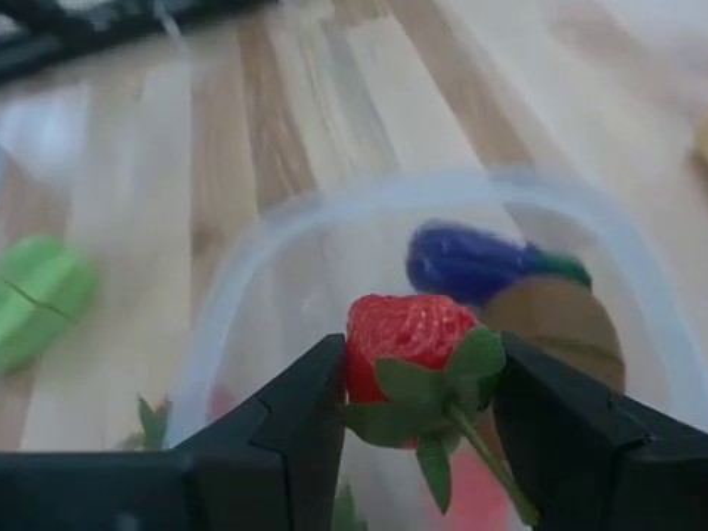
Please identify which of the spot at pixel (311, 73) and the spot at pixel (8, 365) is nearest the camera. Return JSON. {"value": "spot at pixel (8, 365)"}
Based on this photo, what's the distance between the spot at pixel (331, 301) and the spot at pixel (8, 365)? Use cm. Return JSON. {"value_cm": 17.3}
What's the range from the camera to the spot at pixel (149, 205)? Use cm. Return JSON. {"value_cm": 31.8}
